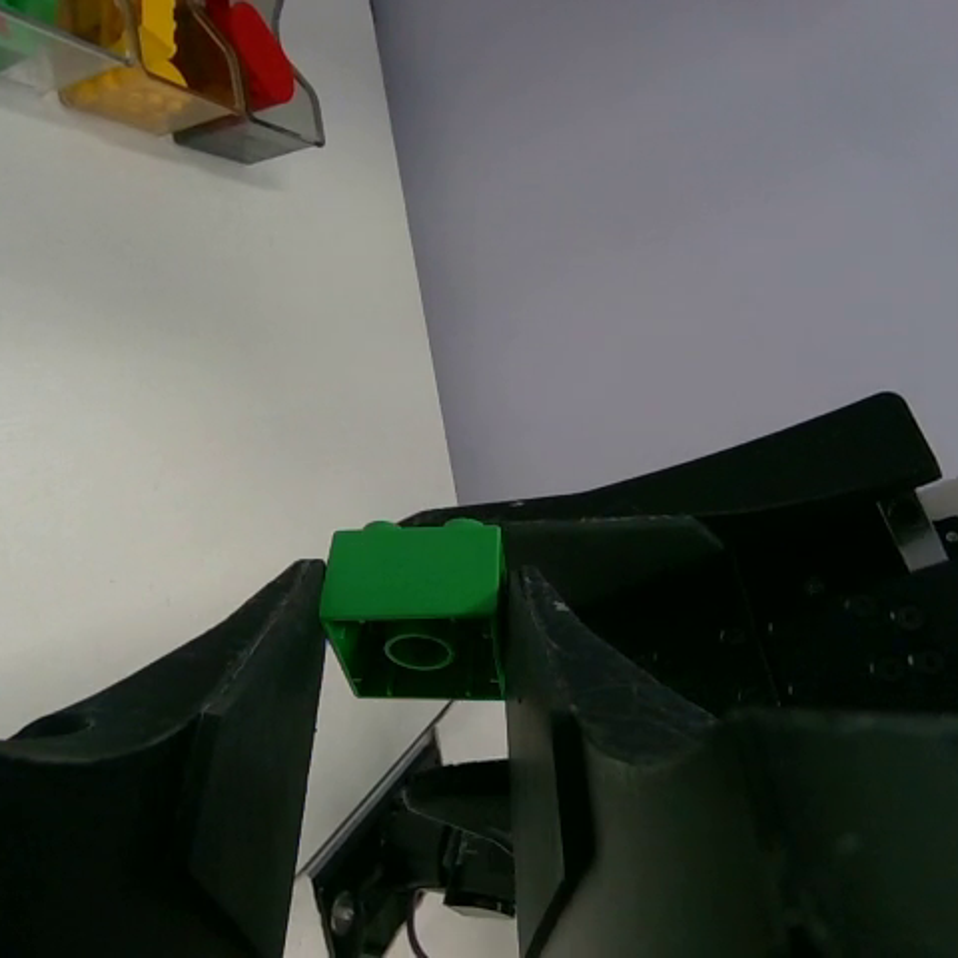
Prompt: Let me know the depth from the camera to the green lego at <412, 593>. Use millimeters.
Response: 133mm.

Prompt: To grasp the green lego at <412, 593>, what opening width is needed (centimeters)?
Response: 3.0cm.

